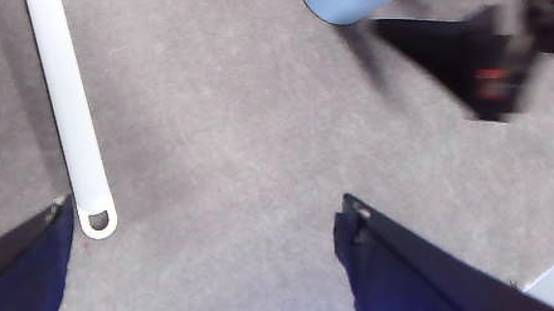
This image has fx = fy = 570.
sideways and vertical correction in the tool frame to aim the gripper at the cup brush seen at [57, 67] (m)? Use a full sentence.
To center the cup brush seen at [57, 67] on the tool axis, the gripper moves 0.085 meters left and 0.024 meters down.
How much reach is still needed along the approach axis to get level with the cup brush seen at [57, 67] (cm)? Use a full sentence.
Measured along the approach axis, the fingertips are short of the cup brush seen at [57, 67] by 19.4 centimeters.
